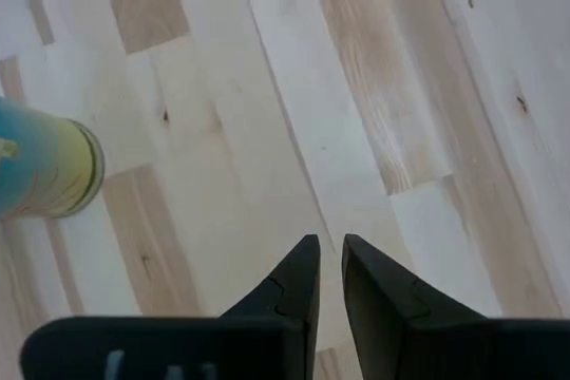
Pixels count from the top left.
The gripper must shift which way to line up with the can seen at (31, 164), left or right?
Left
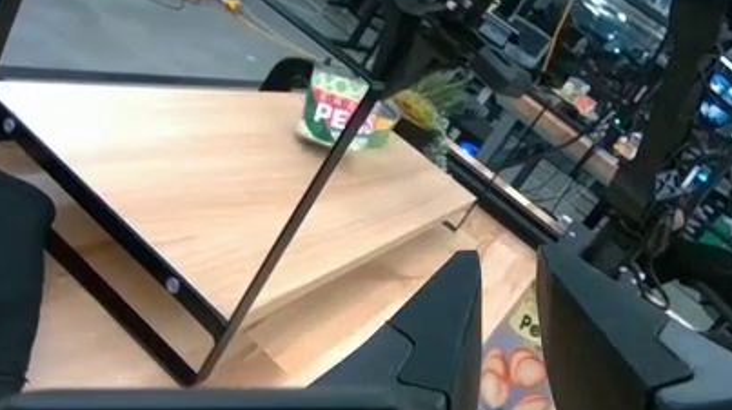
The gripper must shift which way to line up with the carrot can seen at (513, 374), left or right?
Right
